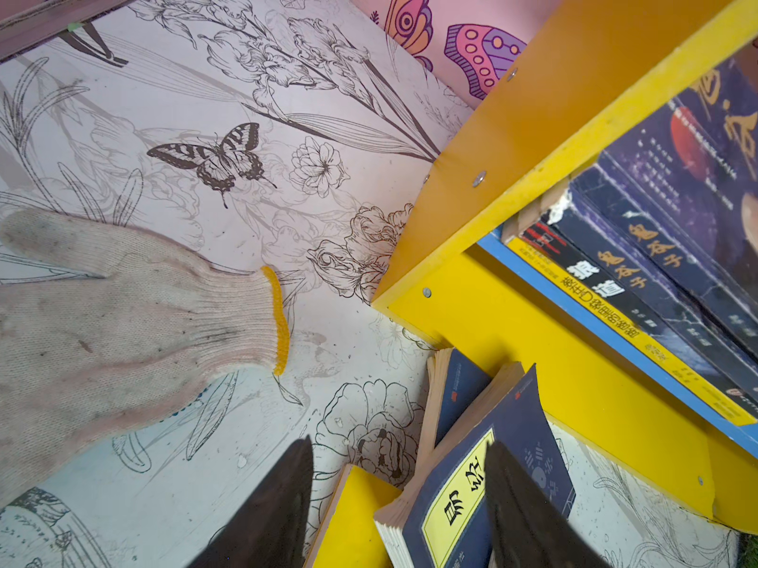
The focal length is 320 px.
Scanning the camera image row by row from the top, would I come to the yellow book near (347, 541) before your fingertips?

No.

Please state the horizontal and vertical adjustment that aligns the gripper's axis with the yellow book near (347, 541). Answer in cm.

The sideways and vertical offset from the gripper's axis to the yellow book near (347, 541) is 3 cm left and 14 cm down.

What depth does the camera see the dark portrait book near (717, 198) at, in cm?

Depth: 16 cm.

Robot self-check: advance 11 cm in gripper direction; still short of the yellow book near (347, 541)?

no

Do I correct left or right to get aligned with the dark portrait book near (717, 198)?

Hmm, right.

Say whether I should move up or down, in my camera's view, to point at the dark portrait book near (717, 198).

Go up to aim at the dark portrait book near (717, 198).

